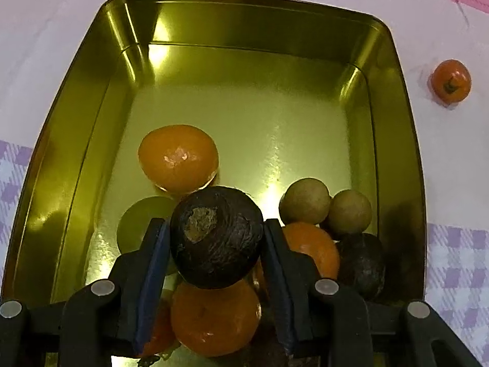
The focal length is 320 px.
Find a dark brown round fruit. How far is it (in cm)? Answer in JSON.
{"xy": [215, 227], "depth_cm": 10.6}
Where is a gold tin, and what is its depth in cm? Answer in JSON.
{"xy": [295, 88], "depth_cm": 19.5}
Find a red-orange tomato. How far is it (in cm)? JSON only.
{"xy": [449, 80], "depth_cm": 17.3}
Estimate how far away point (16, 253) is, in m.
0.11
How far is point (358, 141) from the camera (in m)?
0.18
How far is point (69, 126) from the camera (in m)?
0.15
